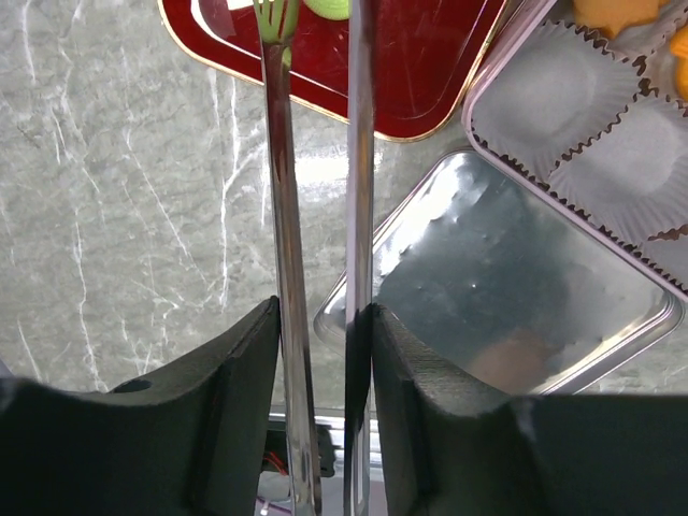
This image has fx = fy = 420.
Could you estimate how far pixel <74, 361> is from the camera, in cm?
43.7
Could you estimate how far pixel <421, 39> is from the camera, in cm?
21.6
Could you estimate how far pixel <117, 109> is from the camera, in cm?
27.7
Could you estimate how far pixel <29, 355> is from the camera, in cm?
44.8
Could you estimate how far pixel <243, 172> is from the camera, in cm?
28.1
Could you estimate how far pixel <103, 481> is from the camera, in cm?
4.6
